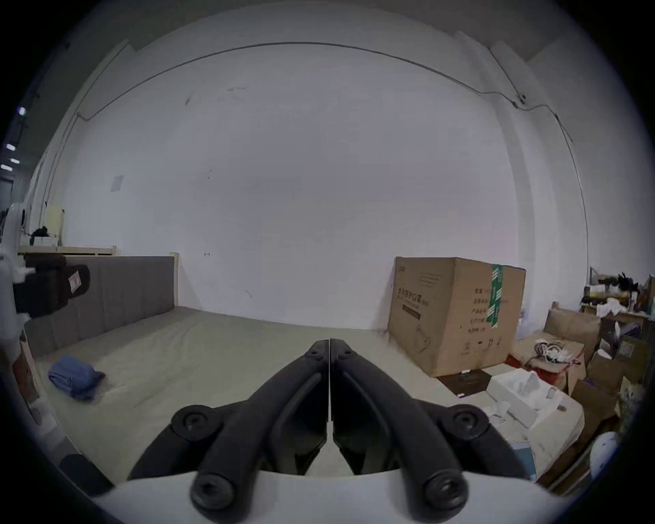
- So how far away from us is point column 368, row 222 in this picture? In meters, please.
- 1.215 m
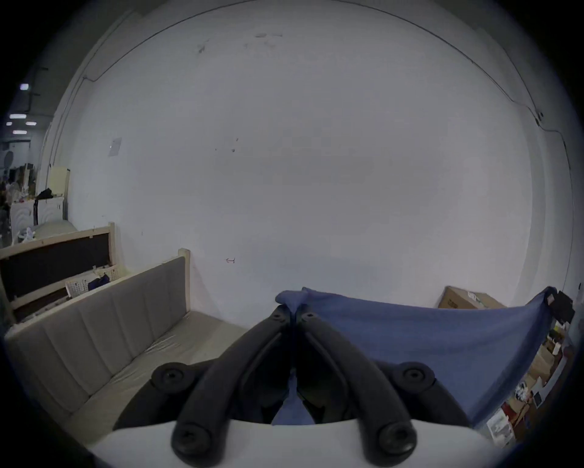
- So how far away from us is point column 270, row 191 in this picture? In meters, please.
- 0.776 m
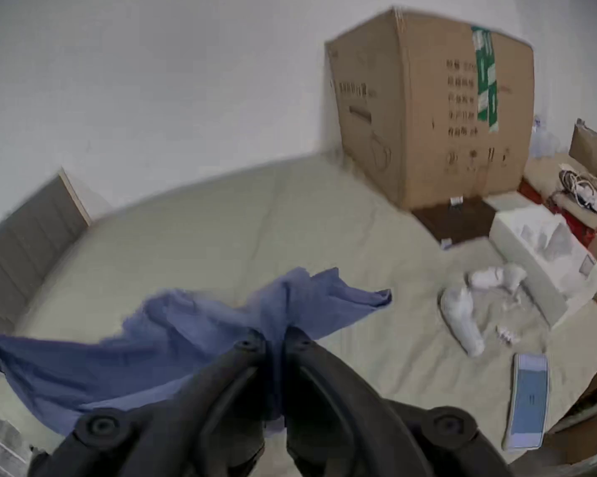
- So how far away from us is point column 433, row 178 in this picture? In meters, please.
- 0.561 m
